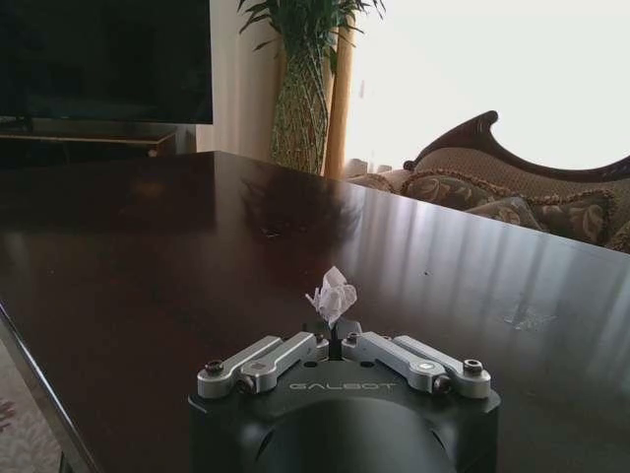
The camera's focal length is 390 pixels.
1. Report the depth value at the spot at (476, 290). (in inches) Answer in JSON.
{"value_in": 11.1}
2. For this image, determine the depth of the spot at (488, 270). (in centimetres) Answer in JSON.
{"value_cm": 31.3}
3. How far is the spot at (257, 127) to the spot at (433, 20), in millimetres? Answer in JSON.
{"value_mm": 1352}
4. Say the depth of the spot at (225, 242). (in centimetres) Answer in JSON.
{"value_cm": 34.2}
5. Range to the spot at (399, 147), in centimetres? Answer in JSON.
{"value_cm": 249.2}
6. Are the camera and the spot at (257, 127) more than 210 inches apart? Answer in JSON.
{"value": false}
